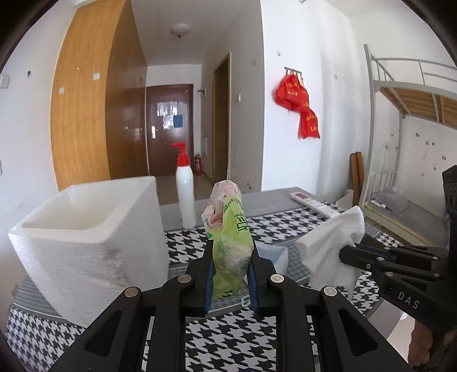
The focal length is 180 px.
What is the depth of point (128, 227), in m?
0.133
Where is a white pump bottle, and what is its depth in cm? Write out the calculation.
Pixel: (186, 197)
Edge pixels: (176, 186), (193, 184)
Size in pixels = sqrt((193 - 176)^2 + (186 - 184)^2) = 17 px
True size ≈ 3.8 cm
Distance = focal length * true size / size in pixels = 180 * 3.8 / 17 = 40.2 cm
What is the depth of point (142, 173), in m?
2.761
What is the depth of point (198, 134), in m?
3.647
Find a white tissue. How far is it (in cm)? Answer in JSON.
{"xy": [331, 249], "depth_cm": 14.5}
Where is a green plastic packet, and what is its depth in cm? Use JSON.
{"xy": [230, 243], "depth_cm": 9.2}
